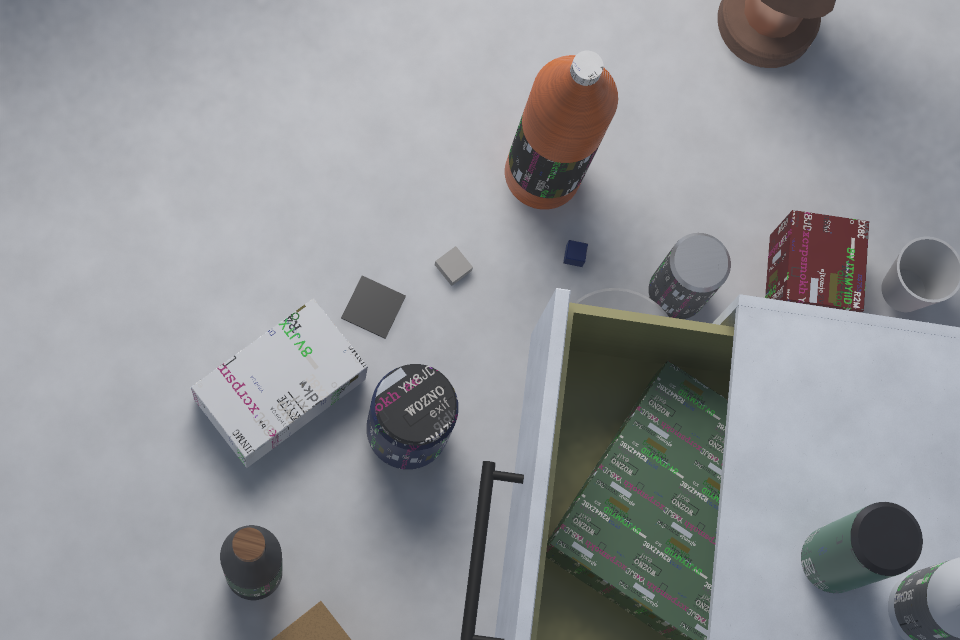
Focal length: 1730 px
1. What's the distance to the tile @ (x=373, y=307) from the camera position? Use a full sentence.
The tile @ (x=373, y=307) lies at roughly 1.90 m from the camera.
2. What's the distance to the jar @ (x=411, y=416) from the camera position? Use a full sentence.
The jar @ (x=411, y=416) lies at roughly 1.73 m from the camera.
3. What's the distance to the box @ (x=653, y=509) from the camera position? Use a full sentence.
The box @ (x=653, y=509) lies at roughly 1.46 m from the camera.
4. What's the distance to the cube @ (x=575, y=253) from the camera position? Use a full sentence.
The cube @ (x=575, y=253) lies at roughly 1.92 m from the camera.
5. What's the distance to the spot at pixel (x=164, y=177) from the camera position? Use a full sentence.
The spot at pixel (x=164, y=177) lies at roughly 1.91 m from the camera.
6. What's the distance to the spot at pixel (x=611, y=307) from the camera position? Use a full sentence.
The spot at pixel (x=611, y=307) lies at roughly 1.92 m from the camera.
